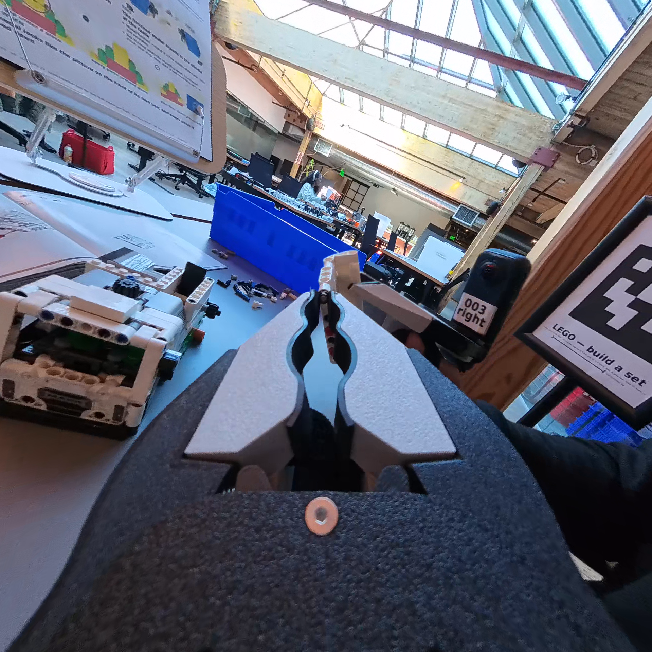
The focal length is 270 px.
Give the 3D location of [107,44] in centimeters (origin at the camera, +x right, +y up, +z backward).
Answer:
(-30.1, 38.7, -37.7)

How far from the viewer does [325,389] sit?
0.29 meters

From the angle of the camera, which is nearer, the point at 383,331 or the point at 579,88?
the point at 383,331

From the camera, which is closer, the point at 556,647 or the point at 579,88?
the point at 556,647

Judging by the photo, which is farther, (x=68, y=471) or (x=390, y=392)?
(x=68, y=471)

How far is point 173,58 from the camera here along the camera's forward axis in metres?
0.45

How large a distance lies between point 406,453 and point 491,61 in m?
6.04

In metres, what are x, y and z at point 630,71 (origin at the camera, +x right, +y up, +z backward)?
(3.186, 2.666, -2.866)

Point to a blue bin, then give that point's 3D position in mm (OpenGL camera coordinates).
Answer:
(281, 242), at (-81, 150, -496)

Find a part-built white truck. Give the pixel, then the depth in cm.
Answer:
(88, 344), 14.9 cm

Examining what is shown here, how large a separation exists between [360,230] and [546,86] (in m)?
3.46

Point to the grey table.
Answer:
(219, 353)

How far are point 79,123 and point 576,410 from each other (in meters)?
6.77

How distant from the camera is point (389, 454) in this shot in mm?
65

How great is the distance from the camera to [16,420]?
0.14 metres

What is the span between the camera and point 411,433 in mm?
68

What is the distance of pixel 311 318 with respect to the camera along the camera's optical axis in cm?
11.9

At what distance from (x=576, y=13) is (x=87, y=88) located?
6386mm

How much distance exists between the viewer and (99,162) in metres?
3.08

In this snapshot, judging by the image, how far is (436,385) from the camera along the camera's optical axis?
3.26 inches
